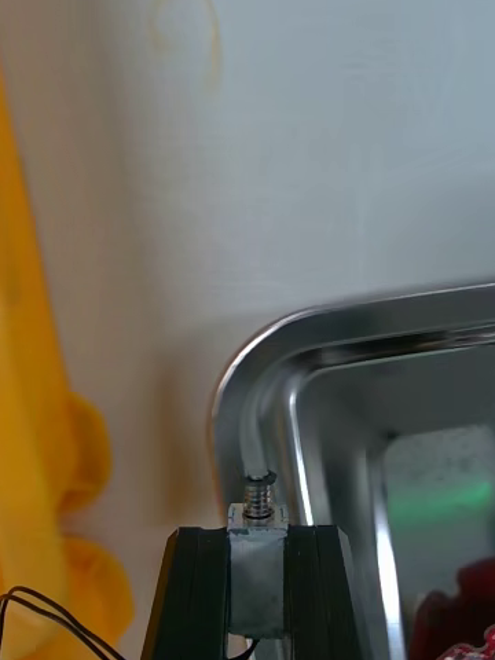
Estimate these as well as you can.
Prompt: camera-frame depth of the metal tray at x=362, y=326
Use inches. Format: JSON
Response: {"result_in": 6.3}

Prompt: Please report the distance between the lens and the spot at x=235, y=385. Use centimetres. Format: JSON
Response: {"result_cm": 16.4}

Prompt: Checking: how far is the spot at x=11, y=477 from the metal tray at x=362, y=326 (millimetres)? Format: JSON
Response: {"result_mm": 101}

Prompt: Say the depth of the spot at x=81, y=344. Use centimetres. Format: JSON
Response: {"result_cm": 19.5}

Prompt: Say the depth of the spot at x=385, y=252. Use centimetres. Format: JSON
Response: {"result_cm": 18.4}

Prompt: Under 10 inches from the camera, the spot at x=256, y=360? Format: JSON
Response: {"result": true}

